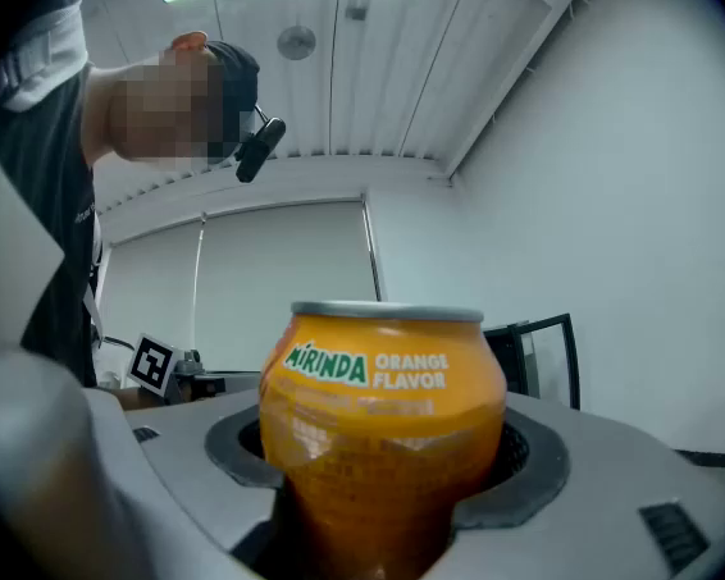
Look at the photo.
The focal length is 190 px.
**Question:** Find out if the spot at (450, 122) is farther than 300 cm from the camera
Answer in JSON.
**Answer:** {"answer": false}

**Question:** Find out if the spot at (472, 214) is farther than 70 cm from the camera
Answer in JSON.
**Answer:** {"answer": true}

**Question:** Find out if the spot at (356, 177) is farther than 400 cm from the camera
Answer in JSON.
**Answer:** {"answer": false}

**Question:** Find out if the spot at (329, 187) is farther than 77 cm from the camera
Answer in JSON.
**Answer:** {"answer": true}

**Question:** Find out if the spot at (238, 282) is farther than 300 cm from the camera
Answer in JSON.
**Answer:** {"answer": false}

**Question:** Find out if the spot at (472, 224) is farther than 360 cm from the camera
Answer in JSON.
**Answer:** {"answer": false}

